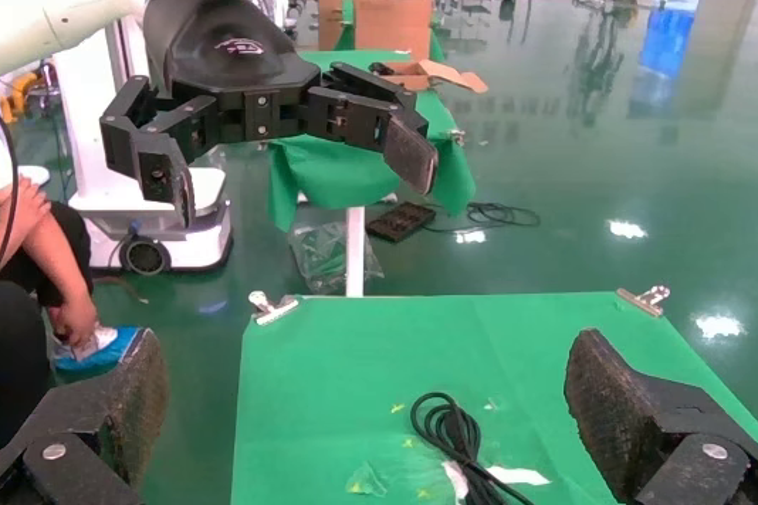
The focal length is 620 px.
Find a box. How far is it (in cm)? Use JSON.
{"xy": [392, 16], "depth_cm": 262.3}
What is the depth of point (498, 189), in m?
2.841
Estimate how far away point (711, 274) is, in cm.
222.2
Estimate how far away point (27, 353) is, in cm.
132.4
